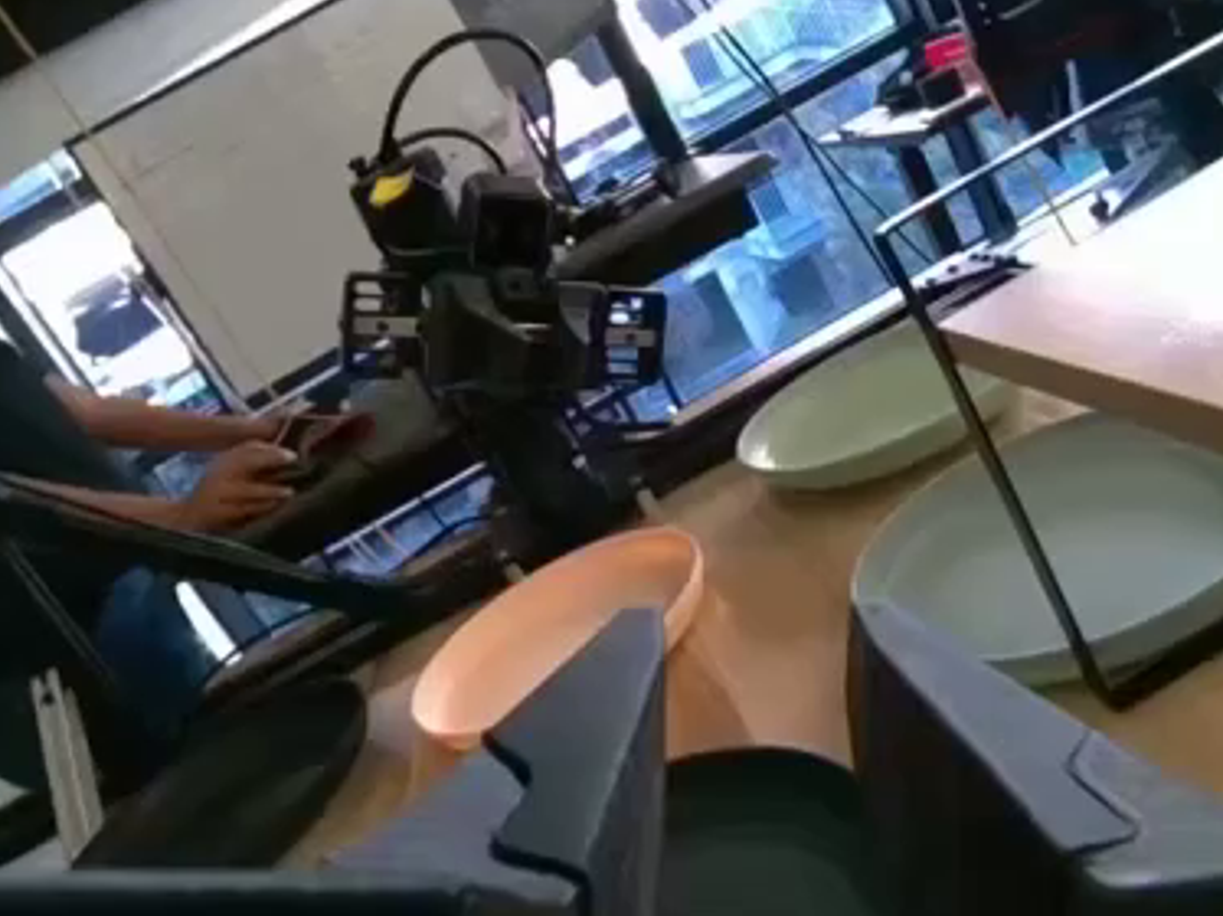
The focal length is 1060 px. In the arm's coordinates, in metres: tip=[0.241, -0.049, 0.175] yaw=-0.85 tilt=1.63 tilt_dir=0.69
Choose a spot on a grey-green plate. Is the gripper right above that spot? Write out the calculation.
Grey-green plate: pixel (1165, 518)
Spot straight below the gripper: below the image
Error right in the image ≈ 0.135 m
Error up in the image ≈ 0.318 m
Image right, in the arm's axes = (cos(yaw), sin(yaw)) = (cos(-0.85), sin(-0.85)) = (0.660, -0.751)
Image up, in the arm's axes = (-sin(yaw), cos(yaw)) = (0.751, 0.660)
Move = error right × image right + error up × image up = 0.135 × (0.660, -0.751) + 0.318 × (0.751, 0.660) = (0.328, 0.108) m
Goal = tip + move = (0.241, -0.049) + (0.328, 0.108) = (0.569, 0.059) m
Length of the move = √(0.328² + 0.108²) = 0.345 m
Lined up (within 0.02 m)? 0.345 ≥ 0.02, so no
